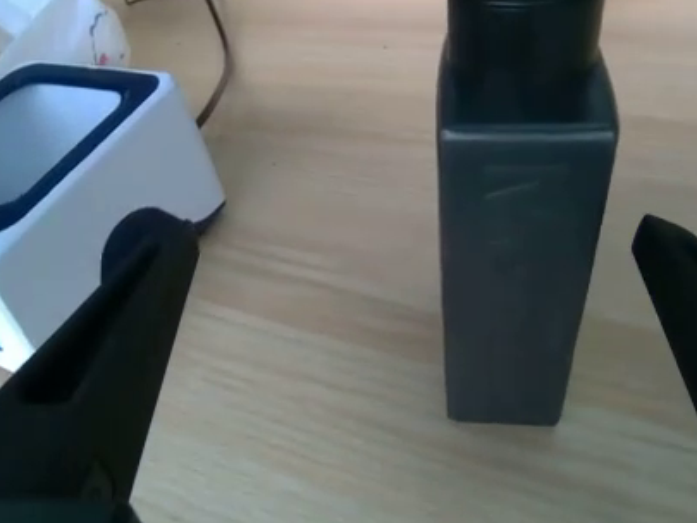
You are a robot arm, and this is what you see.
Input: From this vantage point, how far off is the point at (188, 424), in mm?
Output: about 177 millimeters
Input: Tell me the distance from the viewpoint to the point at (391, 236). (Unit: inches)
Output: about 9.2 inches
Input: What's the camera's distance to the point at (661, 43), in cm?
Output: about 33.4 centimeters
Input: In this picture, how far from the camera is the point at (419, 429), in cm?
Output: about 16.4 centimeters
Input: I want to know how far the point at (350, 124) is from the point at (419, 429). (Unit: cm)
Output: about 19.7 centimeters
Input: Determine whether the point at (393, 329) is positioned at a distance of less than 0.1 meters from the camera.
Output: no
